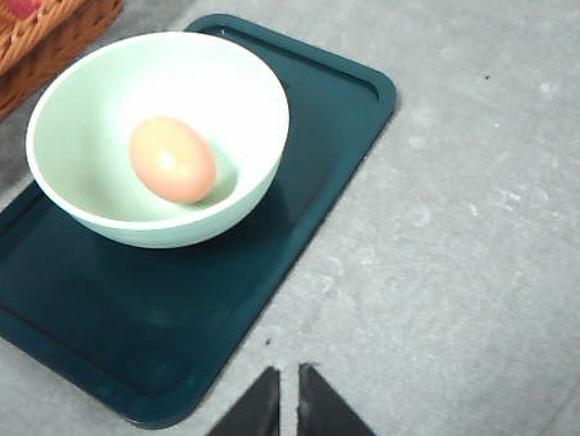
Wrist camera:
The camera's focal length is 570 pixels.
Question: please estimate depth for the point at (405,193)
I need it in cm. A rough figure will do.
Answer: 35

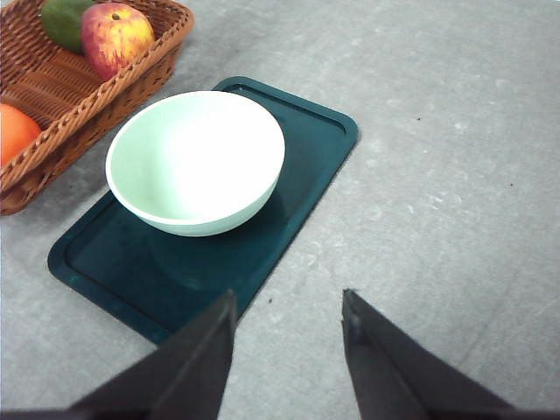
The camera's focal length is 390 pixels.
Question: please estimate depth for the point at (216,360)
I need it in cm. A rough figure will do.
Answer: 10

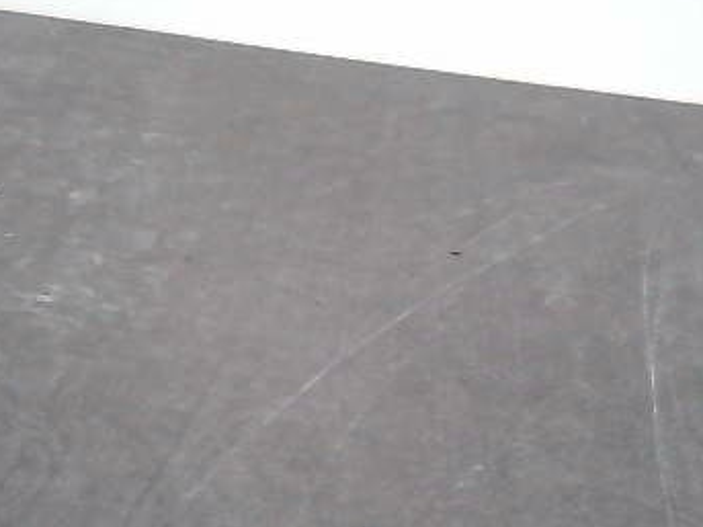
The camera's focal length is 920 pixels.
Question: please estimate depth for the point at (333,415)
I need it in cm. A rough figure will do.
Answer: 34

